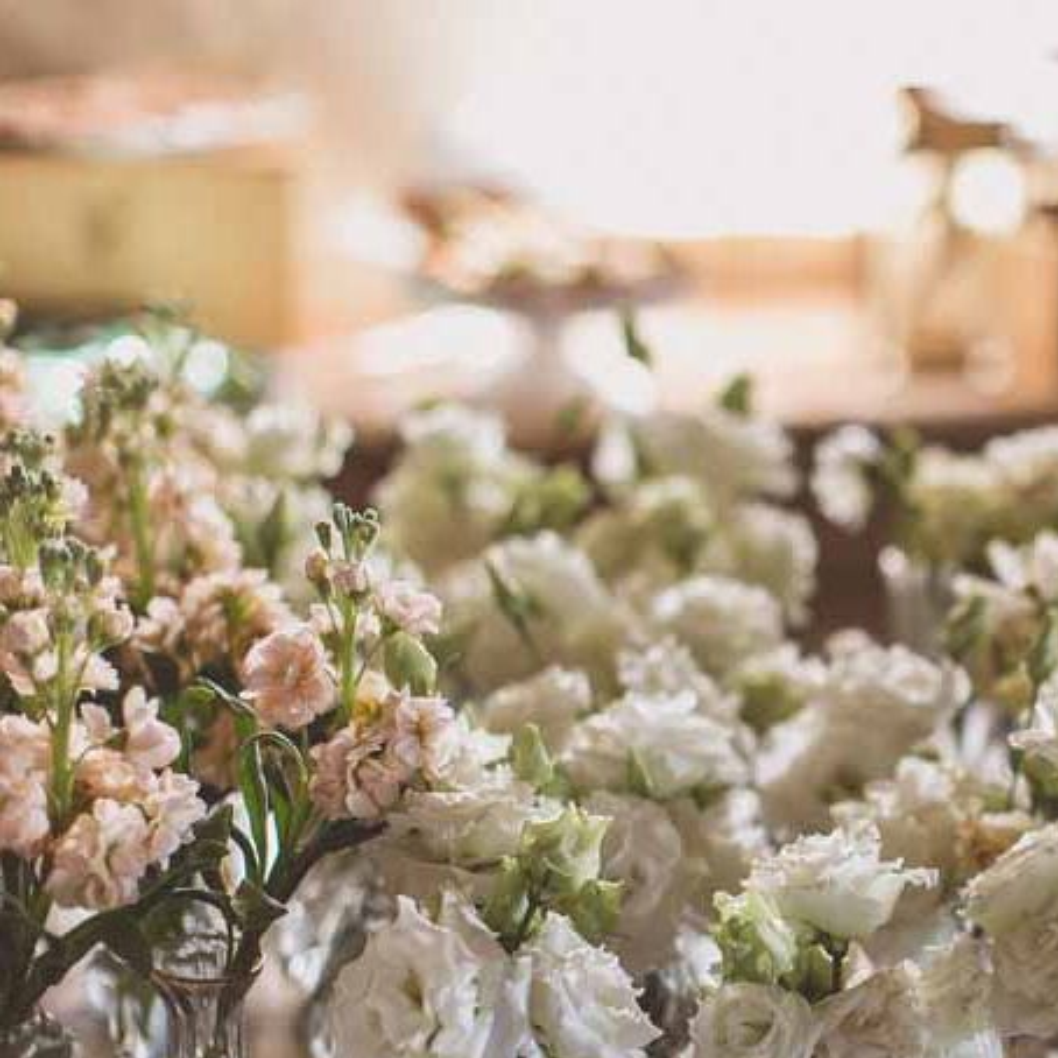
1. Would the peach colored flower at (101, 858) make it through a 0.02 meters-wide passage?
No.
2. What's the grasp width for the pink stock flower at (290, 676)?
0.03 meters.
3. Find the distance between the pink stock flower at (290, 676) and the camera.
1.29 meters.
